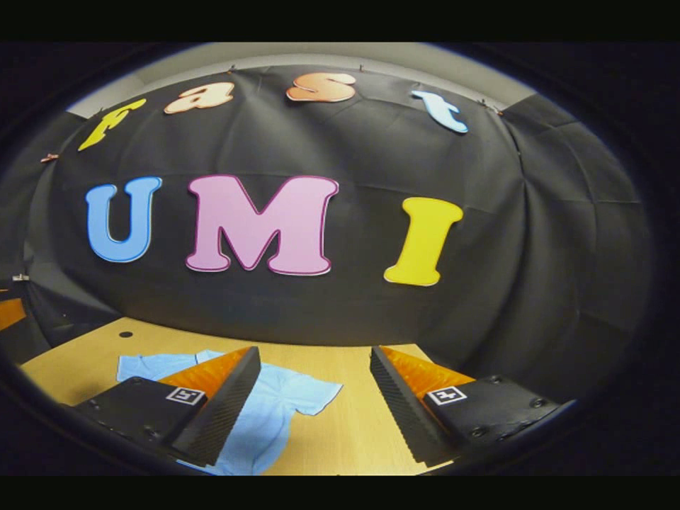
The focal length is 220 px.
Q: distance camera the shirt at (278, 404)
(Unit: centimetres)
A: 32.6
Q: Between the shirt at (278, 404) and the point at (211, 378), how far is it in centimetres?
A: 37.8
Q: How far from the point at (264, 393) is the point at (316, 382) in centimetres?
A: 13.1
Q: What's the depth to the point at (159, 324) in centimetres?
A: 51.7
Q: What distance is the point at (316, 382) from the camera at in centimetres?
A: 42.4
